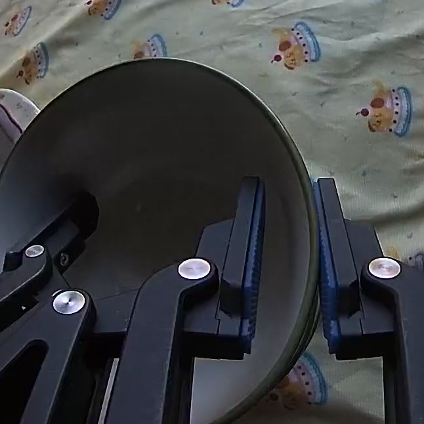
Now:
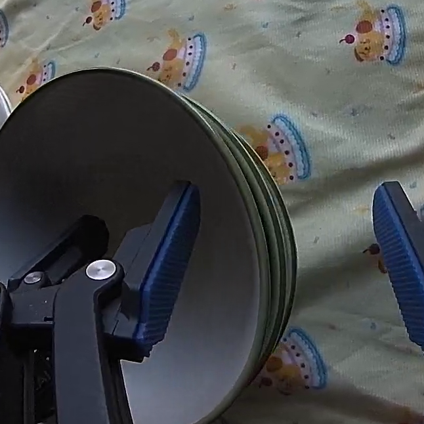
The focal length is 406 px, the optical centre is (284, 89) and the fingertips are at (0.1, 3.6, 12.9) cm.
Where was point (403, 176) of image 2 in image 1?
[403, 228]
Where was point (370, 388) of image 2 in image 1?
[365, 406]
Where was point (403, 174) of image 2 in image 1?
[402, 227]
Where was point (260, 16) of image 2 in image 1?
[290, 86]
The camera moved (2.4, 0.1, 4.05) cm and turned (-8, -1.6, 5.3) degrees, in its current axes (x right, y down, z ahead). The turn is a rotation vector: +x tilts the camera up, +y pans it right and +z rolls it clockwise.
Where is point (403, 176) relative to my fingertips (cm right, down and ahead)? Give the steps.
Same point in image 1: (403, 228)
Lens distortion: too large to triangulate
Depth ~ 19.6 cm
Right of the camera ~ 6.0 cm
Down from the camera ~ 4.4 cm
Offset = (right, down, depth) - fingertips = (6.0, 4.4, 19.6) - (0.1, 3.6, 12.9) = (5.9, 0.8, 6.7) cm
Between the fingers? no
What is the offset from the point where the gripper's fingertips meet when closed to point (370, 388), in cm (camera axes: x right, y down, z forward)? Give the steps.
Same point in image 1: (365, 406)
Lens distortion: too large to triangulate
Depth ~ 16.1 cm
Right of the camera ~ 4.3 cm
Down from the camera ~ 15.1 cm
Offset = (right, down, depth) - fingertips = (4.3, 15.1, 16.1) - (0.1, 3.6, 12.9) = (4.2, 11.5, 3.2) cm
Between the fingers? no
